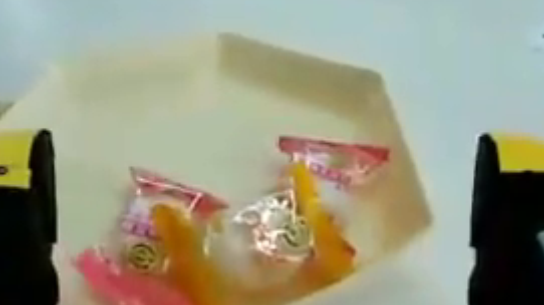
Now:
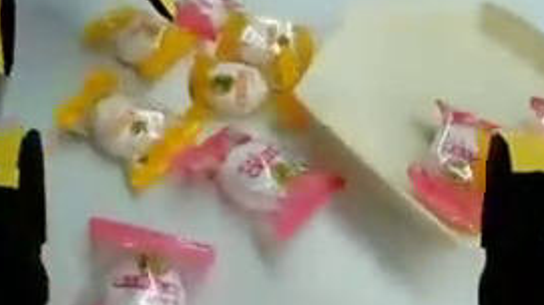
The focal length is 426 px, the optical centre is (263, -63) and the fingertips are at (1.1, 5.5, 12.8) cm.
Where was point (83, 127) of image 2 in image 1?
out of view
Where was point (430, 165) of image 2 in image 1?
[114, 252]
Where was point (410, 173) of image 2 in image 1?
[82, 265]
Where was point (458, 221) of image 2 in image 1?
out of view
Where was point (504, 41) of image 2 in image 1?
[251, 74]
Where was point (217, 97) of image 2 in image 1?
out of view
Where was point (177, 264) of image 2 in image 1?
out of view
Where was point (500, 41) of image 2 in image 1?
[245, 75]
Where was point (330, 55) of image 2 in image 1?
out of view
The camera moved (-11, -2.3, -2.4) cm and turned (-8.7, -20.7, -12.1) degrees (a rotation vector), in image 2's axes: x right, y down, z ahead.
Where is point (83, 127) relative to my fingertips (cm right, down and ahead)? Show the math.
Same point in image 1: out of view, so can't triangulate
Estimated depth ≈ 18.5 cm
Right of the camera ≈ -9.1 cm
Down from the camera ≈ 9.6 cm
From the fingertips = (right, down, depth) − fingertips = (-9.1, 9.6, 18.5) − (1.1, 5.5, 12.8) = (-10.2, 4.1, 5.7) cm
Is that point where the fingertips would close? no
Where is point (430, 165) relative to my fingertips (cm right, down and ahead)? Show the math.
Same point in image 1: (114, 252)
Lens distortion: too large to triangulate
Estimated depth ≈ 17.5 cm
Right of the camera ≈ 8.2 cm
Down from the camera ≈ 11.2 cm
From the fingertips = (right, down, depth) − fingertips = (8.2, 11.2, 17.5) − (1.1, 5.5, 12.8) = (7.1, 5.7, 4.7) cm
Is that point where the fingertips would close? no
